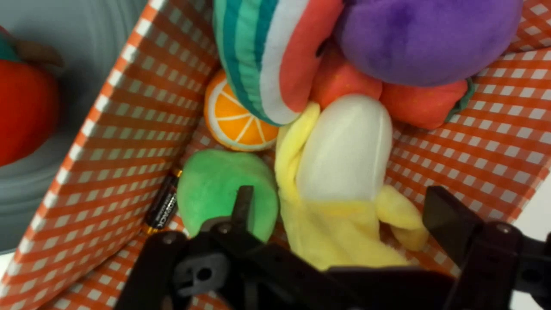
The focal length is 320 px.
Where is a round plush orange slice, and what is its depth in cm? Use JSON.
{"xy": [236, 122], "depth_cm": 17.9}
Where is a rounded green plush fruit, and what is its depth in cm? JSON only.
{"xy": [226, 185], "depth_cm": 17.0}
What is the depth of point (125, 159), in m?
0.152
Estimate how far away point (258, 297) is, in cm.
10.0
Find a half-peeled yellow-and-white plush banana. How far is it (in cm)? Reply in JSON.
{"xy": [342, 180], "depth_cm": 15.4}
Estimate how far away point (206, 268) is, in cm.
11.4
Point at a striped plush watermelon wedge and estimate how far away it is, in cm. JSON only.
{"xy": [268, 55], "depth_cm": 11.6}
